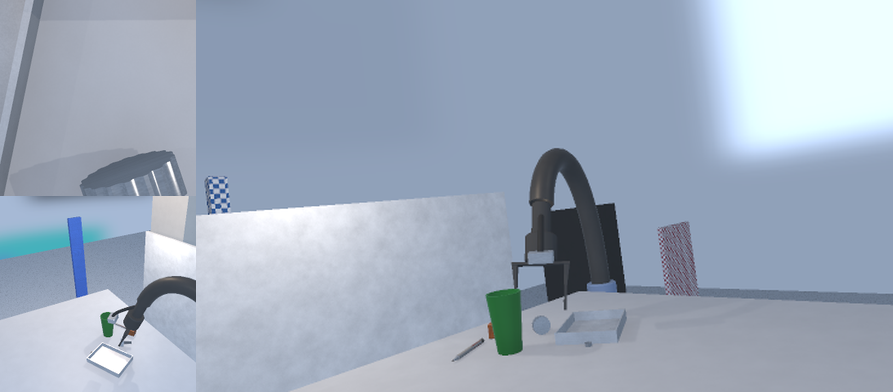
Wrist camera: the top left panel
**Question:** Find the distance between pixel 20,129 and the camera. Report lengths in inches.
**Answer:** approx. 5.9 inches

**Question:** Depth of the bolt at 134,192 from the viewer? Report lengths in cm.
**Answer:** approx. 11.4 centimeters

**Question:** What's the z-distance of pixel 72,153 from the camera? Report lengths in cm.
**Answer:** approx. 15.1 centimeters

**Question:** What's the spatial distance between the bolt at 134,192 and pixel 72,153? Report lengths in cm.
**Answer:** approx. 4.4 centimeters

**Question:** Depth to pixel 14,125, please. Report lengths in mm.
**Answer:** approx. 140 millimeters

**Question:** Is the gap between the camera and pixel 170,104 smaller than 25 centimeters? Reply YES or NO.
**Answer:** YES

